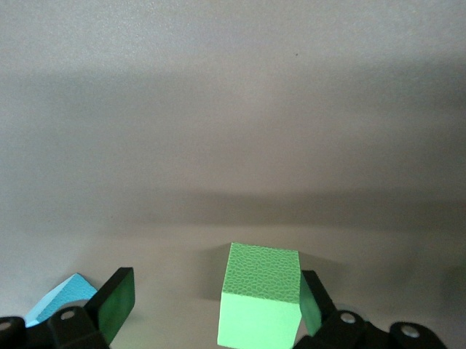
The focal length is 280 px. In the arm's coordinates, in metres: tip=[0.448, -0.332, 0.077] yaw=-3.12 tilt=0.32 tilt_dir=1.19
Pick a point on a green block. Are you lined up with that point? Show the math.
Green block: at (259, 305)
Where the gripper would land: (235, 212)
Gap right in the picture ≈ 0.024 m
Gap up in the picture ≈ -0.045 m
Picture right, in the arm's axes = (cos(yaw), sin(yaw)) = (cos(-3.12), sin(-3.12)) = (-1.000, -0.022)
Picture up, in the arm's axes = (-sin(yaw), cos(yaw)) = (0.022, -1.000)
Move = gap right × picture right + gap up × picture up = 0.024 × (-1.000, -0.022) + (-0.045) × (0.022, -1.000) = (-0.025, 0.044) m
New position = tip + move = (0.448, -0.332) + (-0.025, 0.044) = (0.423, -0.288) m
Length of the move = √((-0.025)² + 0.044²) = 0.051 m
Lined up (within 0.02 m)? 0.051 ≥ 0.02, so no
